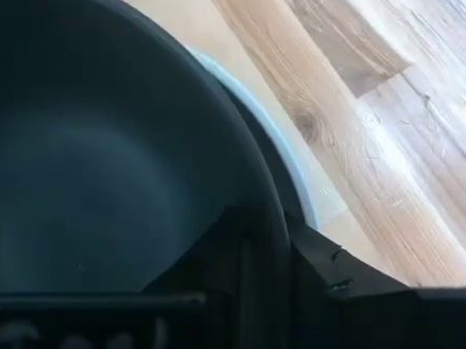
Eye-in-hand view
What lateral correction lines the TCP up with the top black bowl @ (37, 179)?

It comes to 88 millimeters left.

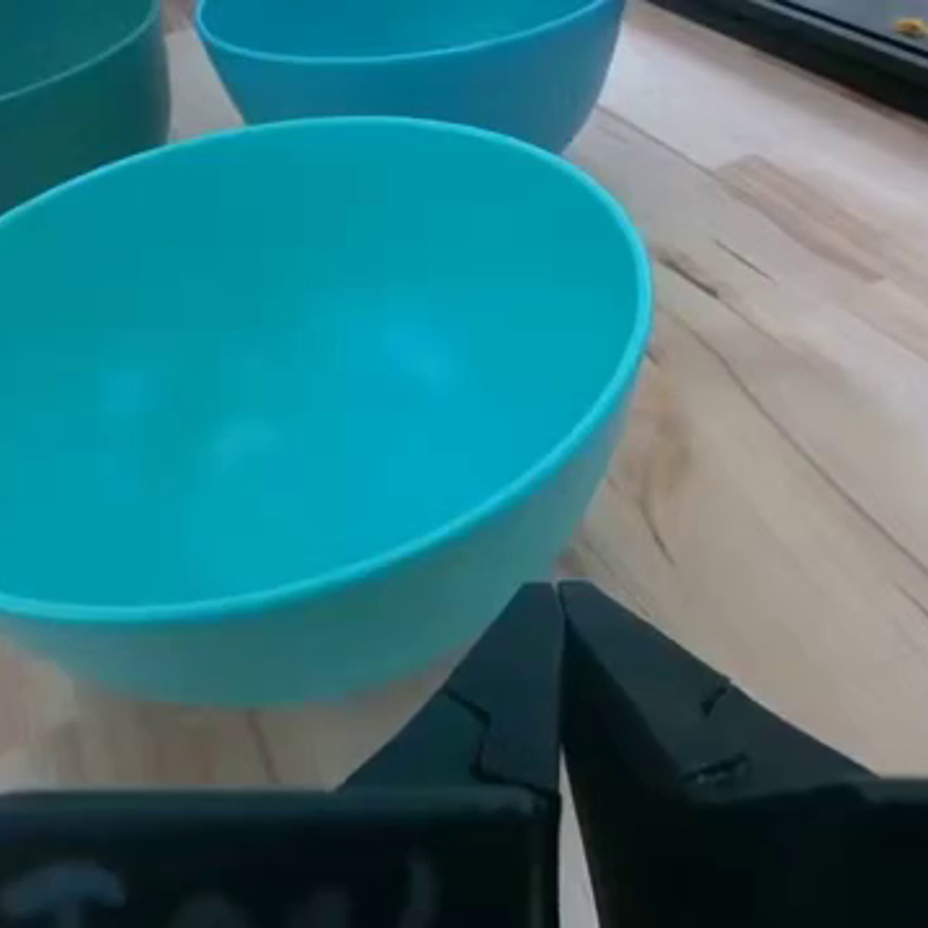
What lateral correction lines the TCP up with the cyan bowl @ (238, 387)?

It comes to 72 millimeters left.

